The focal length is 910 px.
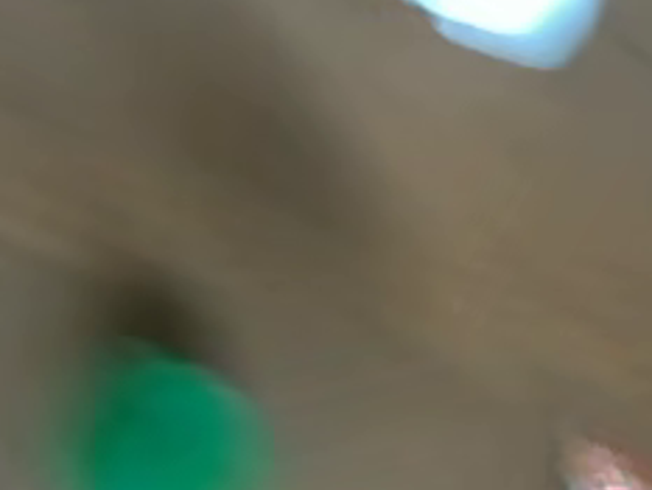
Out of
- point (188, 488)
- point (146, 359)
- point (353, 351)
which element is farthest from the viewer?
point (353, 351)

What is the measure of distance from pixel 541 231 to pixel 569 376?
3.53 inches

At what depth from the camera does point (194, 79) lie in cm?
50.0

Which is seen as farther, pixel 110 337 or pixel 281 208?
pixel 281 208

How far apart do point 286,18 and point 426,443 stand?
251 millimetres

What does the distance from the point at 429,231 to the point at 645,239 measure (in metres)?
0.150

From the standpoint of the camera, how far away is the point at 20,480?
1.324 feet

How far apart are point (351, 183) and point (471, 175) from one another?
0.077 m

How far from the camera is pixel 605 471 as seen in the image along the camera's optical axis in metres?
0.488

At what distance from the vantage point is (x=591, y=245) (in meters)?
0.542

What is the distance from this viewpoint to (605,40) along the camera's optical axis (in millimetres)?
609

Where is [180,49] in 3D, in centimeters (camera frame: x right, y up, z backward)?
(-7.4, 10.2, -50.4)

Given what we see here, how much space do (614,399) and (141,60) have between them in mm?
319

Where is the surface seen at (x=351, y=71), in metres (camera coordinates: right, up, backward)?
(0.017, 0.099, -0.533)

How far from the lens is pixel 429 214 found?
1.686ft

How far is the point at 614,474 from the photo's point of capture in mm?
489

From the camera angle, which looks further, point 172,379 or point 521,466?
point 521,466

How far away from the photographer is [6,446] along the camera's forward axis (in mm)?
406

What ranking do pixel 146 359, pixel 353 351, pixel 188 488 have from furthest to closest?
pixel 353 351
pixel 146 359
pixel 188 488

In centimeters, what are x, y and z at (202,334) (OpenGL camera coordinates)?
(-5.7, -4.4, -45.0)

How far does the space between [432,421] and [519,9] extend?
233 millimetres

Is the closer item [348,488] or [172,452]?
[172,452]

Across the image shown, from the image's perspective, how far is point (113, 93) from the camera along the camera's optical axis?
48.2cm
